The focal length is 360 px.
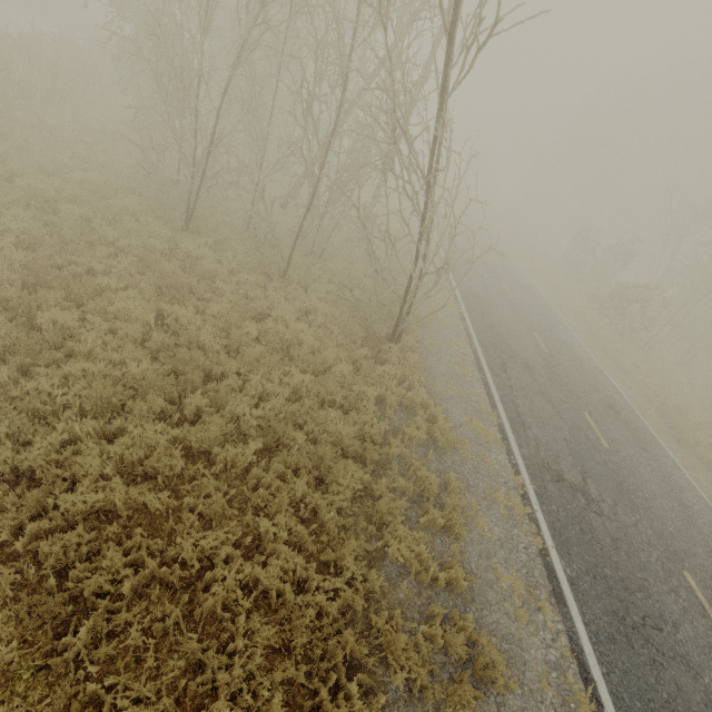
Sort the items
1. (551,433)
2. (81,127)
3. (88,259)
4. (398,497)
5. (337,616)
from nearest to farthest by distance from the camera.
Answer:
(337,616) → (398,497) → (88,259) → (551,433) → (81,127)

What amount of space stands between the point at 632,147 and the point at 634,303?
29.9 metres

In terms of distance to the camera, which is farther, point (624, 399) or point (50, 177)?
point (624, 399)

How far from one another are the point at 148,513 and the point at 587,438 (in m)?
11.5

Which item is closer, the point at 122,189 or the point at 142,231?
the point at 142,231

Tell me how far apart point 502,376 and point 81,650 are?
11.4 meters

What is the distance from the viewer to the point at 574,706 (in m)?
5.21

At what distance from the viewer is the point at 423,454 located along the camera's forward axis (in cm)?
798

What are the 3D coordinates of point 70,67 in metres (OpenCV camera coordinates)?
(-13.50, -13.66, 16.84)

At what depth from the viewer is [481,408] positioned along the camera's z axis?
33.1 feet

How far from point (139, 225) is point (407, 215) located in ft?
57.5

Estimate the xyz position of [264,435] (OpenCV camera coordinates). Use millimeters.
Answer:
(-1720, 1491, 6672)

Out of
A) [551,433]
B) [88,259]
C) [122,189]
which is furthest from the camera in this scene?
[122,189]

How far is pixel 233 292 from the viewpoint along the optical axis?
32.3 feet

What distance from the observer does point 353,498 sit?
21.8 feet

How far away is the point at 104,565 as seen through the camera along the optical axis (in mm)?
4160

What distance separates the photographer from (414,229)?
2262 centimetres

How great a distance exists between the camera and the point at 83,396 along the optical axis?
5.71 metres

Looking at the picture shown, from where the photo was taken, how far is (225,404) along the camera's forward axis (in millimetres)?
6785

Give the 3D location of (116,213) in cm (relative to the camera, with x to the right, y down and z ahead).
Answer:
(-687, -410, 1020)

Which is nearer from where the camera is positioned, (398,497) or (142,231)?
(398,497)
